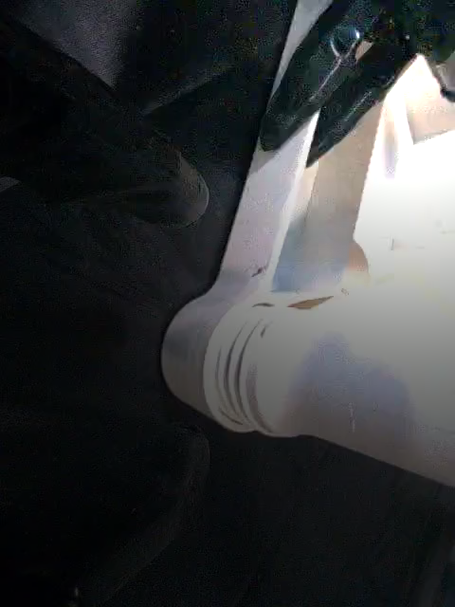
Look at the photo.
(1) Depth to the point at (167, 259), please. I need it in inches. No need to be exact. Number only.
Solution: 9
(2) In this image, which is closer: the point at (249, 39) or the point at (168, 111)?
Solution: point at (168, 111)
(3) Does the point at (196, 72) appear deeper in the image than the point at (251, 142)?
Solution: no
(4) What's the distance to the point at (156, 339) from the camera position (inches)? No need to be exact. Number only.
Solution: 9
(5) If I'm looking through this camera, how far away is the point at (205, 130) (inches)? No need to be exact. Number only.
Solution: 9
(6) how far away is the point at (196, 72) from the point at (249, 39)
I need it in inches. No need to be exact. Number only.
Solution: 2
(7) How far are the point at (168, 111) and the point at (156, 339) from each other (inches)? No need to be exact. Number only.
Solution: 5
